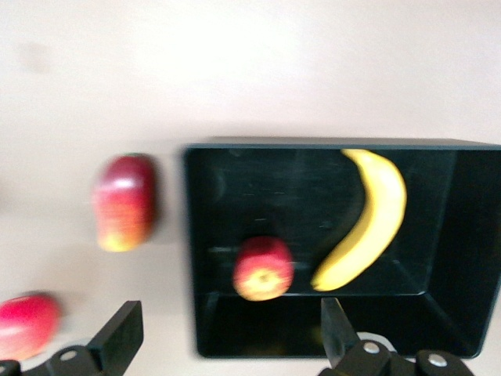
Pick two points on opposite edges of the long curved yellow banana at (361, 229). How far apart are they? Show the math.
True size ≈ 16.1 cm
Opposite edges: (350, 280), (379, 155)
Size in the image = sqrt((379 - 350)^2 + (280 - 155)^2) = 128 px
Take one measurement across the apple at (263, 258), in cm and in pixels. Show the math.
True size ≈ 7.5 cm
Opposite edges: (263, 236), (263, 300)
Size in the image = 300 - 236 = 64 px
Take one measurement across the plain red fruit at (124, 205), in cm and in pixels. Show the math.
True size ≈ 11.1 cm
Opposite edges: (124, 155), (124, 251)
Size in the image = 251 - 155 = 96 px
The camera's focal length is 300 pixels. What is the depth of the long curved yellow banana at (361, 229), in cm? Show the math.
Distance from the camera = focal length * true size / size in the image = 300 * 16.1 / 128 = 37.7 cm
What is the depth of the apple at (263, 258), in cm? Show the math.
Distance from the camera = focal length * true size / size in the image = 300 * 7.5 / 64 = 35.2 cm
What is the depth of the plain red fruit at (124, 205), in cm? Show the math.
Distance from the camera = focal length * true size / size in the image = 300 * 11.1 / 96 = 34.7 cm
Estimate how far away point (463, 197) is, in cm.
34.5
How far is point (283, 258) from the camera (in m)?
0.347
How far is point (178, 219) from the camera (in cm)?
38.6
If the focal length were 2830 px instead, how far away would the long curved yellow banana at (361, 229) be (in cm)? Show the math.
Distance from the camera = focal length * true size / size in the image = 2830 * 16.1 / 128 = 356.0 cm
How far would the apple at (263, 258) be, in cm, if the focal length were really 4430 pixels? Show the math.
Distance from the camera = focal length * true size / size in the image = 4430 * 7.5 / 64 = 519.1 cm
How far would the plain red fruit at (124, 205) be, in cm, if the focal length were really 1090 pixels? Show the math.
Distance from the camera = focal length * true size / size in the image = 1090 * 11.1 / 96 = 126.0 cm
